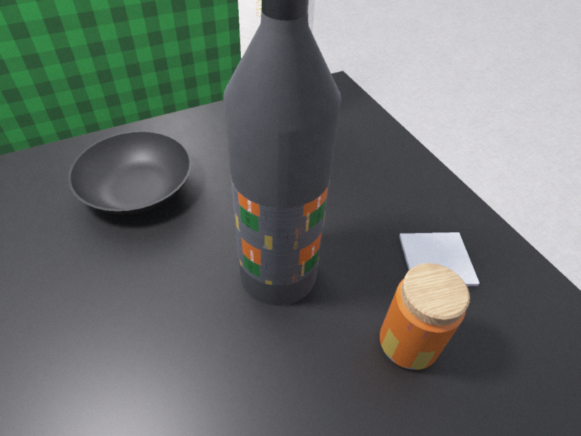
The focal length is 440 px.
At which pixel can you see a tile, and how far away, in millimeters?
(439, 253), 522 millimeters

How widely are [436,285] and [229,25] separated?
0.79m

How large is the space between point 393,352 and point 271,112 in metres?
0.26

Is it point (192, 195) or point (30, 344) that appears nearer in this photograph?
point (30, 344)

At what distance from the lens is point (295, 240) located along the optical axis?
15.47 inches

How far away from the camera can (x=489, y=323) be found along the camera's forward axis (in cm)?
46.8

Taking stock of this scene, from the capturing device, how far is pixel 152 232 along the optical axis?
0.53m

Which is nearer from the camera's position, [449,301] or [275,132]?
[275,132]

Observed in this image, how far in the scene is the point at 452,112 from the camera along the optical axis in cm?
236.4

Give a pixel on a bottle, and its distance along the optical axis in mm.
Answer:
[280,153], 314 mm

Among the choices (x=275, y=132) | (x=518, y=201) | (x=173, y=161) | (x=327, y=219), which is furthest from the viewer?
(x=518, y=201)

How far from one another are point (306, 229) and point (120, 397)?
0.759ft

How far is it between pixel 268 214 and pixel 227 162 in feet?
0.92

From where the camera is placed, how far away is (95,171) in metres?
0.58

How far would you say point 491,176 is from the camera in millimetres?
2034

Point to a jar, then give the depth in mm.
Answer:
[423, 315], 359 mm

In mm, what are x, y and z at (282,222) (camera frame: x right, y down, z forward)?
(-6, 4, 370)

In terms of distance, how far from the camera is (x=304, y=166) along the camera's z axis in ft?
1.08

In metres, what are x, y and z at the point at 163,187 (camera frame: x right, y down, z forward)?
(-0.169, -0.040, 0.579)

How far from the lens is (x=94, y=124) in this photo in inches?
37.92
